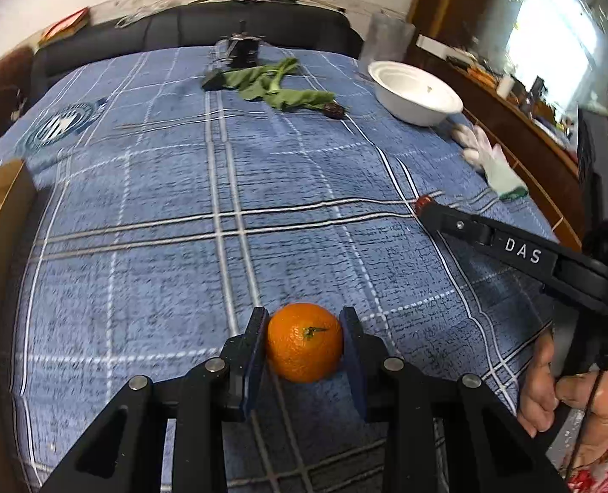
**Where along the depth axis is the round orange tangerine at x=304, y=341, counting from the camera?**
9.6 centimetres

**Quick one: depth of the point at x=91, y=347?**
9.7 centimetres

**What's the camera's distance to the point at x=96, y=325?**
10.5 centimetres

